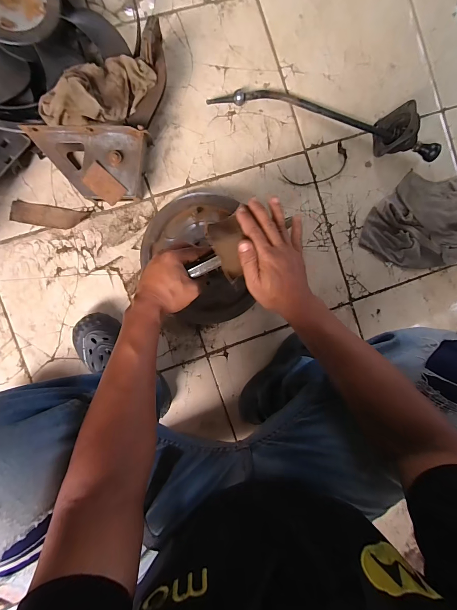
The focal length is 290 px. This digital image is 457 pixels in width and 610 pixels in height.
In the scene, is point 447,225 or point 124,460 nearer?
point 124,460

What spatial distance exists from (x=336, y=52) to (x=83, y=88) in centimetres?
61.6

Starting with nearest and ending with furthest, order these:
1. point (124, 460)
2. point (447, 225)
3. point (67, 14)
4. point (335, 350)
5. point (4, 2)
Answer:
1. point (124, 460)
2. point (335, 350)
3. point (4, 2)
4. point (67, 14)
5. point (447, 225)

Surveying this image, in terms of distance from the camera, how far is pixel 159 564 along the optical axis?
328 mm

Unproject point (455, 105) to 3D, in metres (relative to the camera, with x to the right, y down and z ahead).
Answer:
(0.596, -0.522, 0.758)

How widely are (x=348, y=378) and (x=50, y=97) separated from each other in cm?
71.4

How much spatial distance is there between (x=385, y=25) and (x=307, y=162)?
1.309 ft

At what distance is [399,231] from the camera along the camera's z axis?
0.741 meters

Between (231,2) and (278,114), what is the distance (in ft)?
0.905

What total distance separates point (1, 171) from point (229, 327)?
591 millimetres

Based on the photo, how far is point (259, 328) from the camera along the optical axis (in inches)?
28.56

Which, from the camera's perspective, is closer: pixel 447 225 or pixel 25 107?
pixel 25 107

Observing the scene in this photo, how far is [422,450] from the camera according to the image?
294 millimetres

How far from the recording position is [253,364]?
726 mm

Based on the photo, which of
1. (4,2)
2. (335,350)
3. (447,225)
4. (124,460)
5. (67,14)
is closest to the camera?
(124,460)

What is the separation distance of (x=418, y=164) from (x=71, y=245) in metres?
0.908

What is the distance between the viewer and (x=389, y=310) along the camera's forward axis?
2.486 feet

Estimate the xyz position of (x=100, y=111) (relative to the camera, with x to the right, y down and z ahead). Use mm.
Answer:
(-254, -382, 573)

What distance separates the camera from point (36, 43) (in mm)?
557

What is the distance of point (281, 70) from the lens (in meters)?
0.712

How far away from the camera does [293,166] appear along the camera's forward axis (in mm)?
730

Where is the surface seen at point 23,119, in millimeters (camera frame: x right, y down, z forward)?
(-439, -398, 620)

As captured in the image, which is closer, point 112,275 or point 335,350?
point 335,350
